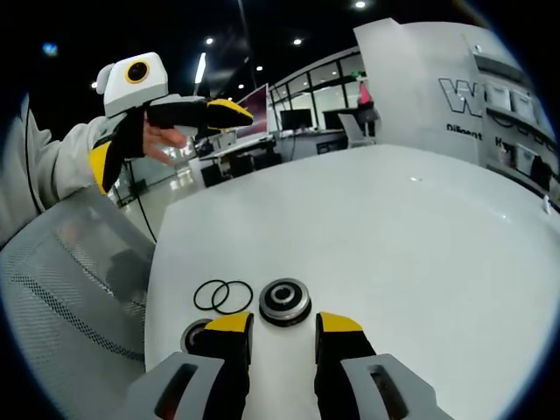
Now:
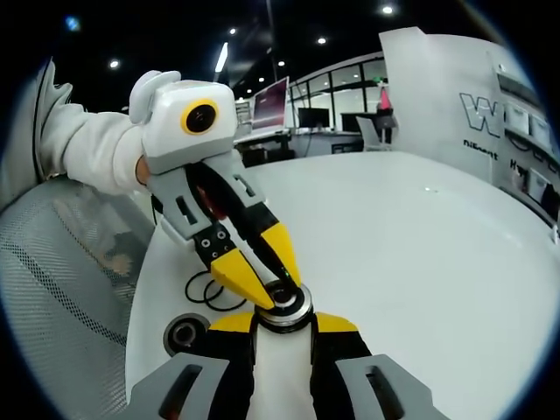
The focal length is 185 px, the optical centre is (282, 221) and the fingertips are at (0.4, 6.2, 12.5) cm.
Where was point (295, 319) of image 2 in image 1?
[296, 312]
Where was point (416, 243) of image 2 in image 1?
[406, 232]
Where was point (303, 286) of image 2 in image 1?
[300, 283]
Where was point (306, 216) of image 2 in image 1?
[299, 218]
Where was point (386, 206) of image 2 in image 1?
[374, 201]
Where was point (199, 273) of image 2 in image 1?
[207, 282]
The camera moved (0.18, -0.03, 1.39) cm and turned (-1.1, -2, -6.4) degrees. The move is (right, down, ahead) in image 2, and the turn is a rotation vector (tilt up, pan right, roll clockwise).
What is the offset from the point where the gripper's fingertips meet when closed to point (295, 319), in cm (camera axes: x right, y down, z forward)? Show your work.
Same point in image 1: (296, 312)
Lens distortion: too large to triangulate
Depth by eye ~ 11.1 cm
Right of the camera ~ 0.9 cm
Down from the camera ~ 6.6 cm
From the fingertips = (right, down, depth) - fingertips = (0.9, 6.6, 11.1) - (0.4, 6.2, 12.5) = (0.5, 0.4, -1.4) cm
Is that point where the fingertips would close? yes
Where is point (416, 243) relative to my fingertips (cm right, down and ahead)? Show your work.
Same point in image 1: (406, 232)
Lens distortion: too large to triangulate
Depth by eye ~ 18.9 cm
Right of the camera ~ 17.0 cm
Down from the camera ~ 2.9 cm
From the fingertips = (right, down, depth) - fingertips = (17.0, 2.9, 18.9) - (0.4, 6.2, 12.5) = (16.6, -3.3, 6.4) cm
Is that point where the fingertips would close? no
